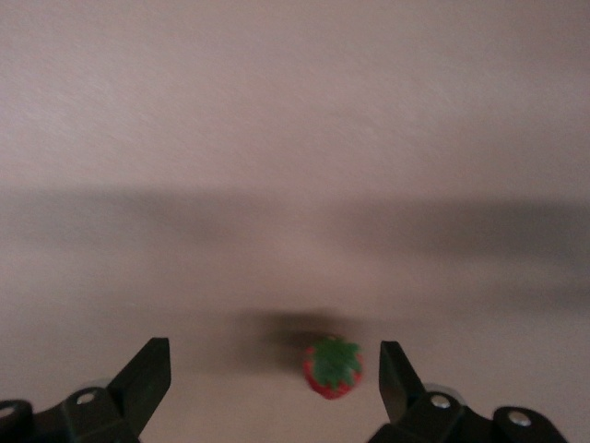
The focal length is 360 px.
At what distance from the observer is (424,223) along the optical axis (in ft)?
0.62

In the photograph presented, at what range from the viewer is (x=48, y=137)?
7.17 inches

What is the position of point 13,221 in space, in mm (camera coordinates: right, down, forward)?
(-152, -2, 190)

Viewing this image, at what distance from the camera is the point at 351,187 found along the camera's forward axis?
0.19 metres

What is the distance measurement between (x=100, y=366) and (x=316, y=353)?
0.13 meters

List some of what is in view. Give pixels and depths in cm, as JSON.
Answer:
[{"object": "strawberry", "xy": [333, 365], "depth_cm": 17.8}]

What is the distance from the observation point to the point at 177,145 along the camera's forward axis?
18.3 centimetres

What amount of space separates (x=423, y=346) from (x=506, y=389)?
57 millimetres

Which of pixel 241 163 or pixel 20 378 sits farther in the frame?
pixel 20 378

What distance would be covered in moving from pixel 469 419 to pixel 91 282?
0.622 ft

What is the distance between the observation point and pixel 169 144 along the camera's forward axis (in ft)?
0.60

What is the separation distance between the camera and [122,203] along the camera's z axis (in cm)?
18.8

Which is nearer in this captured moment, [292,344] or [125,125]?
[125,125]

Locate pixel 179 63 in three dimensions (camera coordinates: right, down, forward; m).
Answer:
(-0.059, -0.081, 0.176)

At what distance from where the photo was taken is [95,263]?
194 millimetres

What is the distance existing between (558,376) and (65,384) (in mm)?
286

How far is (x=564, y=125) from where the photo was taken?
183 millimetres
